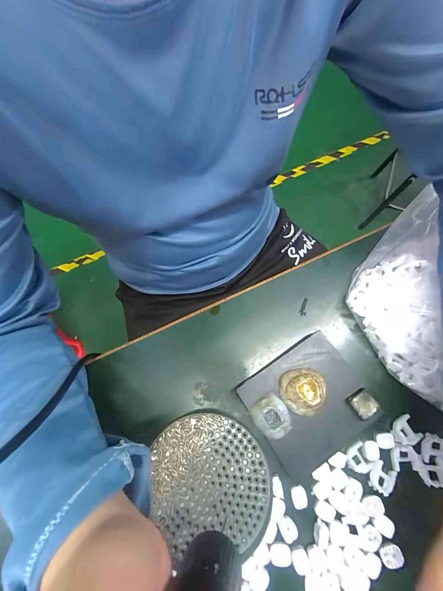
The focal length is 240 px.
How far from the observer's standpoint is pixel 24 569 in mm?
110

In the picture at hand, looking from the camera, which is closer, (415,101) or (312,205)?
(415,101)

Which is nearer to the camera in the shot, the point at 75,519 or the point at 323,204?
the point at 75,519

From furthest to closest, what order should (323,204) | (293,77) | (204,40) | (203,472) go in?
(323,204), (203,472), (293,77), (204,40)

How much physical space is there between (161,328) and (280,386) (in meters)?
0.140

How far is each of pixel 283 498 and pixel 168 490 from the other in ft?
0.334

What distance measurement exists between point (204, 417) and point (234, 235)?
0.266 m

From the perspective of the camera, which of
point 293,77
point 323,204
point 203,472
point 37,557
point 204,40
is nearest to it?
point 37,557

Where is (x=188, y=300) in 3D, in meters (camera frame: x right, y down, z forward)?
(-0.065, 0.011, 0.472)

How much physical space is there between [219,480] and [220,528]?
1.35 inches

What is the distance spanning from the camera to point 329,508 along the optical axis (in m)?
0.211

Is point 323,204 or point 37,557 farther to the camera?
point 323,204

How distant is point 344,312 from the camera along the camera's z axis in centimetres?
27.9

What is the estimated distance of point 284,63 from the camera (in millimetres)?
187

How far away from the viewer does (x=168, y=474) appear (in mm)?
214

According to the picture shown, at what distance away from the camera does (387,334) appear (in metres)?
0.245

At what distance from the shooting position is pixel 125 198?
9.87 inches

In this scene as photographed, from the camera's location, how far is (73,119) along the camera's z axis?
173 millimetres

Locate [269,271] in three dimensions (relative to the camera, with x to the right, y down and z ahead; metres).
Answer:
(0.096, -0.048, 0.480)

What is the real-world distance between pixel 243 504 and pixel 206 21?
14.18 inches

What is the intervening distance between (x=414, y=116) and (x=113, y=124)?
254mm

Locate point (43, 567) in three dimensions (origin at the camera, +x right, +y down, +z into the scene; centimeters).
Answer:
(-7.9, 12.1, 10.7)

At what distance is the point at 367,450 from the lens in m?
0.225
